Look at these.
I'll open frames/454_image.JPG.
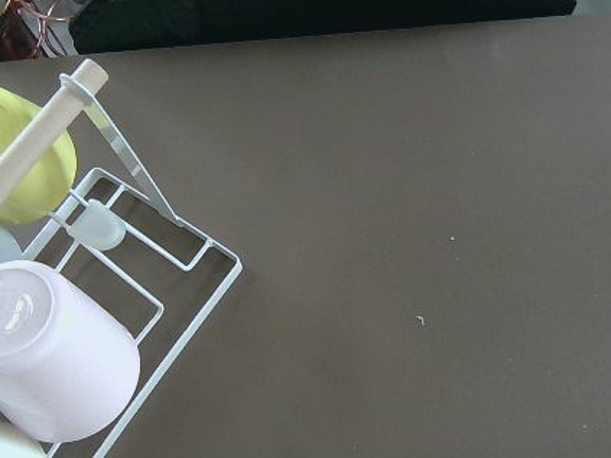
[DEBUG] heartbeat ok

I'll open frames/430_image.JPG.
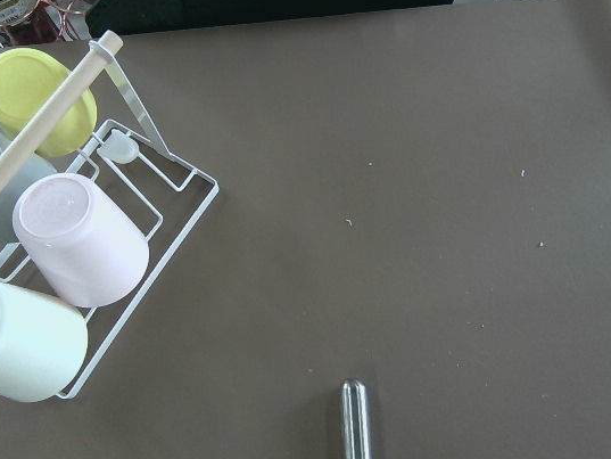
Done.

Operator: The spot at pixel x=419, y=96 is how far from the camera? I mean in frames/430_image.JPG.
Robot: Approximately 542 mm.
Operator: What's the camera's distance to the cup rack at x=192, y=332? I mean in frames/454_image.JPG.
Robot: Estimated at 457 mm.
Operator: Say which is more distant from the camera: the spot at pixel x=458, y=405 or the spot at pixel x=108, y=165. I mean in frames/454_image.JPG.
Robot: It would be the spot at pixel x=108, y=165.
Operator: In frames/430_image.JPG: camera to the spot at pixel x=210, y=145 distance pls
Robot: Roughly 523 mm.
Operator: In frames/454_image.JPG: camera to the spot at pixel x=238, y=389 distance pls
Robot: It's roughly 442 mm from the lens.
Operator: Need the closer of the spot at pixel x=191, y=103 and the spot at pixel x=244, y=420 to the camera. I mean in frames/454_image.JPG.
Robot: The spot at pixel x=244, y=420 is nearer.
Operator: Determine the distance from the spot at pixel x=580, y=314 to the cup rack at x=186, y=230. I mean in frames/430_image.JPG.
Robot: approx 365 mm
